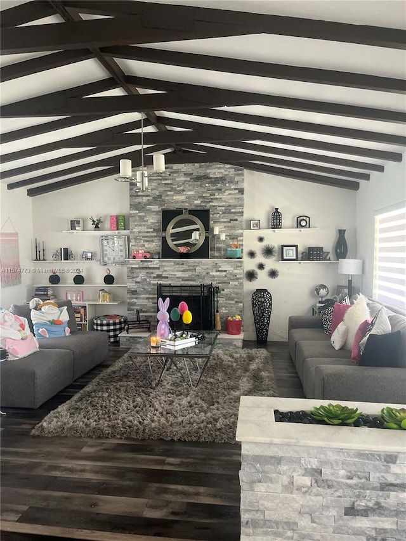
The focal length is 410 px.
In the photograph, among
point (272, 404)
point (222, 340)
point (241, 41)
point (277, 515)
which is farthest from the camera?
point (222, 340)

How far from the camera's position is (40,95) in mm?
4098

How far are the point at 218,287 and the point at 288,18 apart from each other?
475 cm

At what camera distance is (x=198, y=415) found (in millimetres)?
3736

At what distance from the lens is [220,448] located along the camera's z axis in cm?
324

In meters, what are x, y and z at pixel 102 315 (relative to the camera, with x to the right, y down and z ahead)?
(-1.87, 0.84, 7.56)

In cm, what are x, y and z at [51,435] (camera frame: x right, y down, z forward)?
(-130, 142, 348)

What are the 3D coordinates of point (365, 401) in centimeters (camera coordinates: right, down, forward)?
(133, 107, 331)

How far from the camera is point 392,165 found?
4.77 m

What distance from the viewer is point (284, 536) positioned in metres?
1.97

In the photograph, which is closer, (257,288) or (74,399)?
(74,399)

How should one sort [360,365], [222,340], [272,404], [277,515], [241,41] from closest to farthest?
[277,515], [272,404], [241,41], [360,365], [222,340]

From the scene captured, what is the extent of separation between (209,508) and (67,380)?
2631mm

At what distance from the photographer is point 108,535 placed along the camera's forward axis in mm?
2258

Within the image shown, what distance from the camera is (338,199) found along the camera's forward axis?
6863mm

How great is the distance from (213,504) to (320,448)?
99cm

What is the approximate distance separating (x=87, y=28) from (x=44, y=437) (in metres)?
3.18

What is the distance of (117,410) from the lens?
389cm

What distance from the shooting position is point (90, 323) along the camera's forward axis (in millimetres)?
7355

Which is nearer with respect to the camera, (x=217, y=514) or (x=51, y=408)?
(x=217, y=514)

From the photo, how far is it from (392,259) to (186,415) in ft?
10.6

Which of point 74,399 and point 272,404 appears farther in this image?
point 74,399

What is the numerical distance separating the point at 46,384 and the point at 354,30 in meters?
3.97
